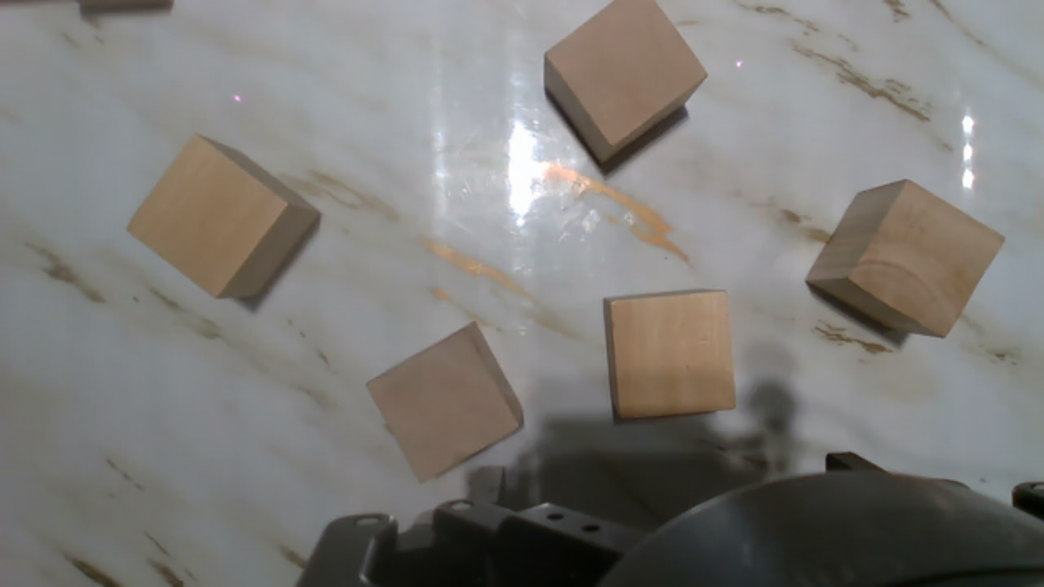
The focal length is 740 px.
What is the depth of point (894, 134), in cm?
42.3
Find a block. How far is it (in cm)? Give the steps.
Position in the image: (907, 253)
Edge pixels: (840, 220), (968, 298)
Apparent span = √((968 - 840)² + (298 - 220)²) = 150 px
Real span ≈ 7.9 cm
Depth = focal length × real span / apparent span = 740 × 7.9 / 150 = 39.0 cm
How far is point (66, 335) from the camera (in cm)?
42.9
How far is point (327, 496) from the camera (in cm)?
43.0
